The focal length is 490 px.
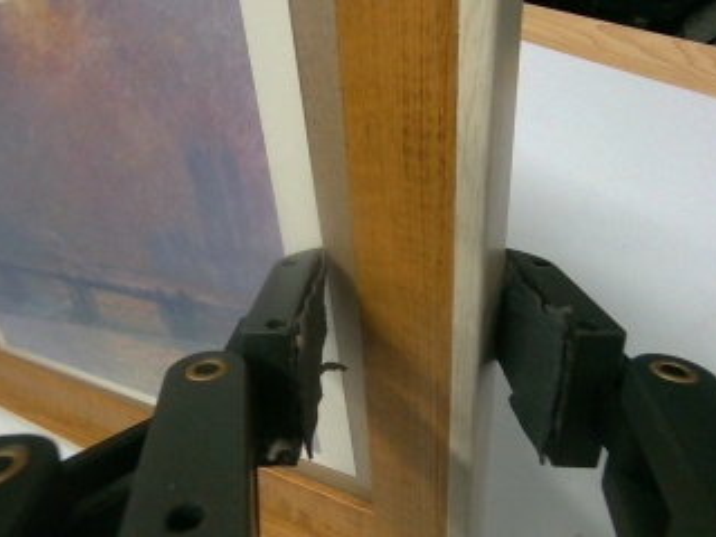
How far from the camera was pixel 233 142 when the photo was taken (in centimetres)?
10.6

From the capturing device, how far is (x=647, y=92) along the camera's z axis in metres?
0.263

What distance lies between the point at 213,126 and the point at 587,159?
19.8 cm

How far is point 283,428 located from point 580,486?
0.386ft

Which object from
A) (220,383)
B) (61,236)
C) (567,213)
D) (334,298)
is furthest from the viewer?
(567,213)

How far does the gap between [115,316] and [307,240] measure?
122 mm

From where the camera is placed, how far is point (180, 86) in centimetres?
10.8

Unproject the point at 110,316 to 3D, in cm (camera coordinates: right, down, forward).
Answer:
(-9.5, 1.9, 18.8)

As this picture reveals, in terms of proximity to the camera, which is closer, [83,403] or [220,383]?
[220,383]

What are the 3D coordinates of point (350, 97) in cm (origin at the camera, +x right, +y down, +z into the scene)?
(-0.1, -2.8, 7.9)

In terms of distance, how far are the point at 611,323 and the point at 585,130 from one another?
0.710 feet

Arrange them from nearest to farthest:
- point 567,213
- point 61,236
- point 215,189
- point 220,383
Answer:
point 220,383 → point 215,189 → point 61,236 → point 567,213

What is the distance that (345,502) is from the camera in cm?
12.0

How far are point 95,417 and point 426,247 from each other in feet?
0.594

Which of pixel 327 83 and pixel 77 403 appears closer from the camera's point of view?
pixel 327 83

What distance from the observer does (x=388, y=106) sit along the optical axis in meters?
0.076

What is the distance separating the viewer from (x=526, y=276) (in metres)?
0.088

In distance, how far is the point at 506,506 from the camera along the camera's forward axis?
0.151 m

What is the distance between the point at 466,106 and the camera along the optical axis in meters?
0.072

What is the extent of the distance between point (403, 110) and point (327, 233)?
0.029 metres

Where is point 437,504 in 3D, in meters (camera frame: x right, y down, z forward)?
(0.016, 0.048, 0.098)

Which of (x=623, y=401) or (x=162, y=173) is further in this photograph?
(x=162, y=173)

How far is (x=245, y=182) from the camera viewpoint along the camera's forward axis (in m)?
0.110
